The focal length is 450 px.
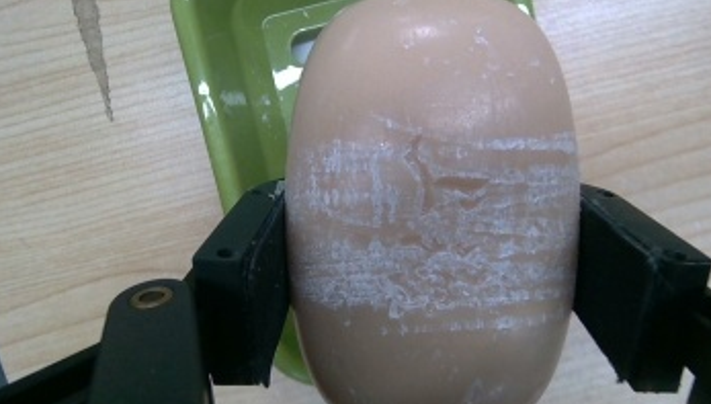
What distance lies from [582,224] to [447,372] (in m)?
0.04

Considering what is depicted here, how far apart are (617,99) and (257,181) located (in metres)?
0.12

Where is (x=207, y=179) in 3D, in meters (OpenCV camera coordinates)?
(-0.052, -0.008, 0.161)

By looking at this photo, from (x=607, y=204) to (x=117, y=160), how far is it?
0.16m

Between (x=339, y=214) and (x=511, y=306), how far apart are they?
3.2cm

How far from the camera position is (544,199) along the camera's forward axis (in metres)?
0.07

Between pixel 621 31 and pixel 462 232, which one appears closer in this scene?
pixel 462 232

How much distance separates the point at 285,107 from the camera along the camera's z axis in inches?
6.01

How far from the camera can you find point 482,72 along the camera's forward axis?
0.07 meters

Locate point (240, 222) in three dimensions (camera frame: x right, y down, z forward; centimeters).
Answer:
(-2.0, 0.4, 7.8)

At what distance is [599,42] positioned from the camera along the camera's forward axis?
0.14 meters

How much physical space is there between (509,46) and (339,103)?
29 millimetres

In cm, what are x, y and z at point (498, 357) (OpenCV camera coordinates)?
(2.4, 2.6, 7.2)

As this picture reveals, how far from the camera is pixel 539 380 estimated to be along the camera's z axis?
0.253 feet

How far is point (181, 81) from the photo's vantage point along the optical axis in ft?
0.52

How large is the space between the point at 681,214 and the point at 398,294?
0.421 feet

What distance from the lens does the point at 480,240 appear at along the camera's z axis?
6.9cm

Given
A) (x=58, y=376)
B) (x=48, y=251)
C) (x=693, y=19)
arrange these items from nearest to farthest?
(x=58, y=376) < (x=693, y=19) < (x=48, y=251)

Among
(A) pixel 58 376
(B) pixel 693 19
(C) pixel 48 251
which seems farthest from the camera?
(C) pixel 48 251

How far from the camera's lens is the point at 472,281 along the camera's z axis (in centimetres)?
7.0

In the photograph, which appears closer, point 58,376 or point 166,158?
point 58,376

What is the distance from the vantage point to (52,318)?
17.3 centimetres
